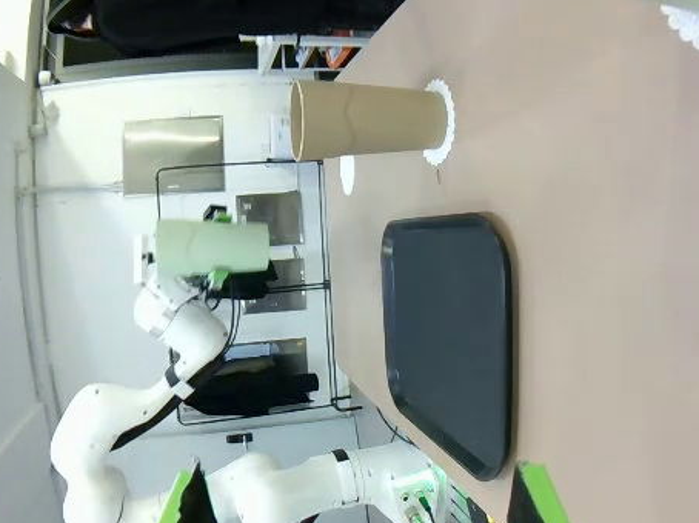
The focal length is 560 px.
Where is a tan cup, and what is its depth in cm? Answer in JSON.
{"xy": [341, 119], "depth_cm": 53.0}
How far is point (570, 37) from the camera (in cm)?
34.4
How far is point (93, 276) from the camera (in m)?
3.95
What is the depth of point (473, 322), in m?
0.55
